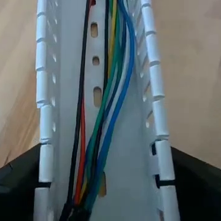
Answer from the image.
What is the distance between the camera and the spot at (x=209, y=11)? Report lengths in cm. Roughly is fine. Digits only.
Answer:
14
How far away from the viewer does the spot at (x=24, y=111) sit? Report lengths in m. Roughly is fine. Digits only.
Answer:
0.13
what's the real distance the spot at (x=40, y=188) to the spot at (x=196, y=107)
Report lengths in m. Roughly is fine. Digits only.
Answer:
0.10
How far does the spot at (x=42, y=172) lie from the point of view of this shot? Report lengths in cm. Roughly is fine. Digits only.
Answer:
8
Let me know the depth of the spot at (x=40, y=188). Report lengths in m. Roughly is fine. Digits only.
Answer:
0.07
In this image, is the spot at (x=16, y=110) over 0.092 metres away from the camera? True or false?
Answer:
True.
